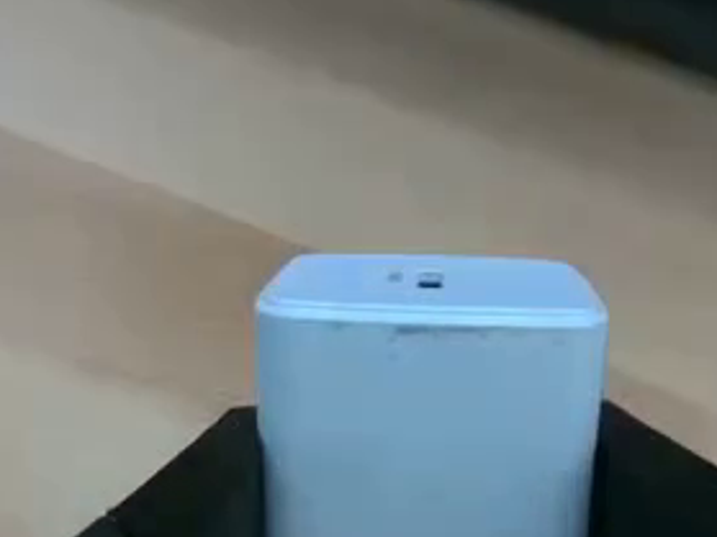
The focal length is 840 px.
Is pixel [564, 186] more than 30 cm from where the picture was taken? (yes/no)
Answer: No.
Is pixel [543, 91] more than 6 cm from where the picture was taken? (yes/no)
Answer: Yes.
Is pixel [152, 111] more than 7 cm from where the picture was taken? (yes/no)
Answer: Yes.
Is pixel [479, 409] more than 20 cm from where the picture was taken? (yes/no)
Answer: No.
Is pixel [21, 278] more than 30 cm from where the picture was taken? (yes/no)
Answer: No.
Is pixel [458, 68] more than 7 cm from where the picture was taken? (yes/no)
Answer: Yes.
